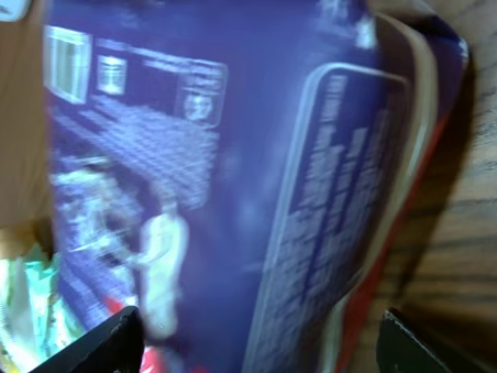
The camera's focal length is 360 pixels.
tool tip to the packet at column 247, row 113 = 0.060 meters
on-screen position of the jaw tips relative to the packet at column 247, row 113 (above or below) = below
